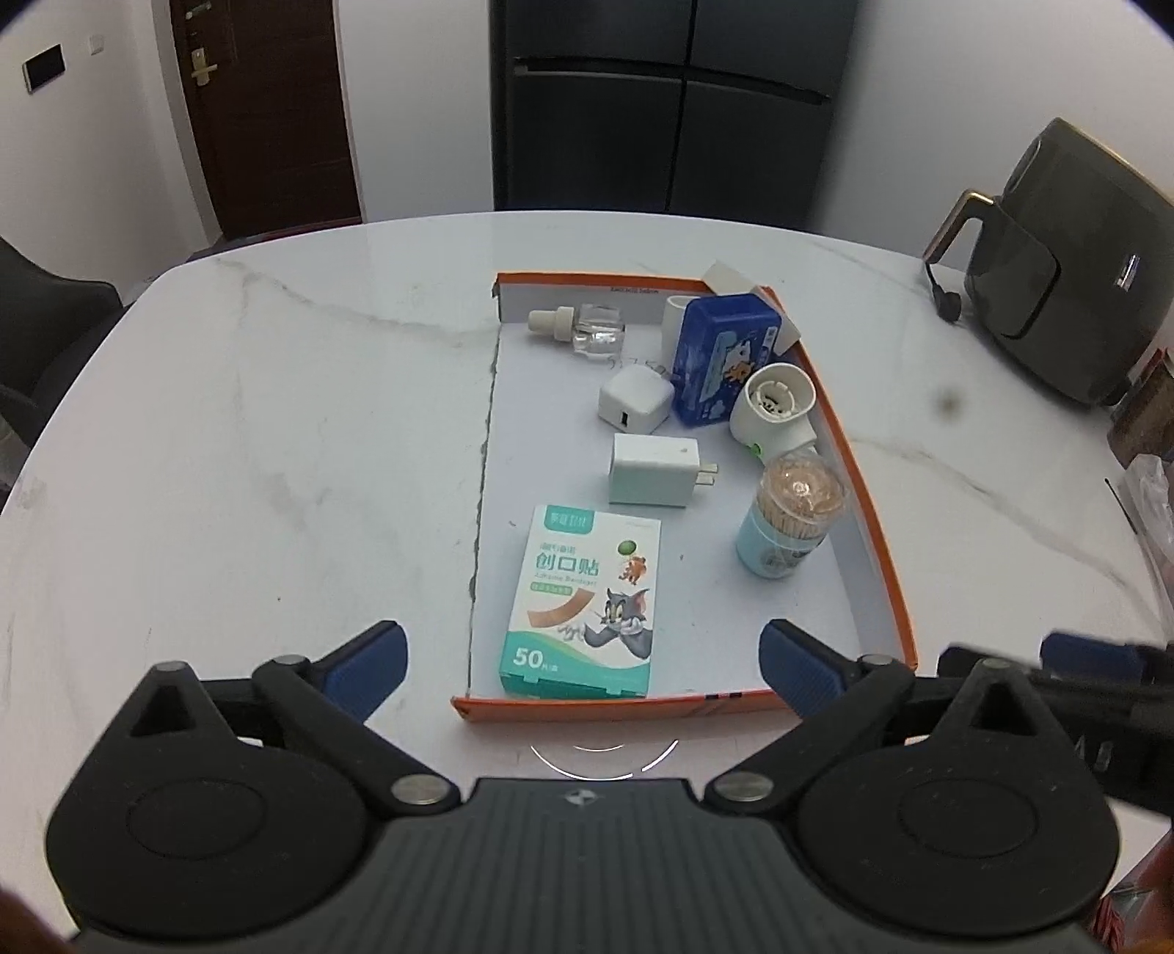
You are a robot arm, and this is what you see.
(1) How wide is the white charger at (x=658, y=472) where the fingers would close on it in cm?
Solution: 4.2 centimetres
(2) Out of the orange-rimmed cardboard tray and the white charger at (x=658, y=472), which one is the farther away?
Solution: the orange-rimmed cardboard tray
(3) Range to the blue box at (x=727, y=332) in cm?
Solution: 31.8 centimetres
